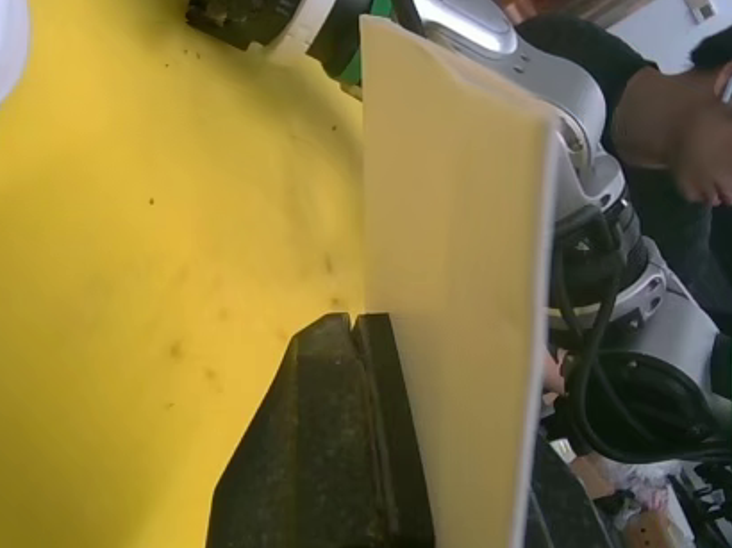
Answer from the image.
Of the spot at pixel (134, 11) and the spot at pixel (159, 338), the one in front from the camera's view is the spot at pixel (159, 338).
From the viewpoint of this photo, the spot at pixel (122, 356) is 17.3 centimetres away.
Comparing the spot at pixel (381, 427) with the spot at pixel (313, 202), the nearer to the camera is the spot at pixel (381, 427).
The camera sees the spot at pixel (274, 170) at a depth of 28.1 centimetres.
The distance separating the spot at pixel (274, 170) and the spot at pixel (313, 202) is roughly 2.4 centimetres.
